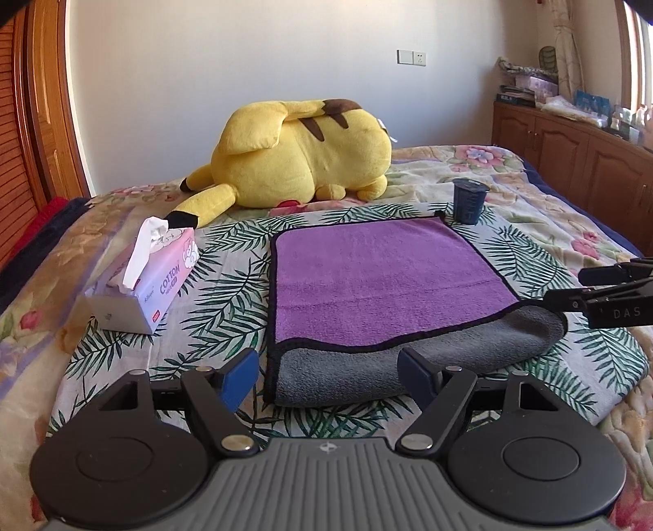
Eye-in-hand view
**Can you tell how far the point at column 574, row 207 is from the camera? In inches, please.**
About 24.5 in

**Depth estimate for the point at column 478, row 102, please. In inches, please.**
About 56.6 in

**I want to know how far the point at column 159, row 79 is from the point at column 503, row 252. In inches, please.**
About 65.5 in

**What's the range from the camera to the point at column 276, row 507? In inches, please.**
About 1.6 in

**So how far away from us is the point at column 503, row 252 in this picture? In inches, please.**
About 15.9 in

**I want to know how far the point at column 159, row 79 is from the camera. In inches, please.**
About 43.7 in

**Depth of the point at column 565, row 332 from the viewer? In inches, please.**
About 9.4 in

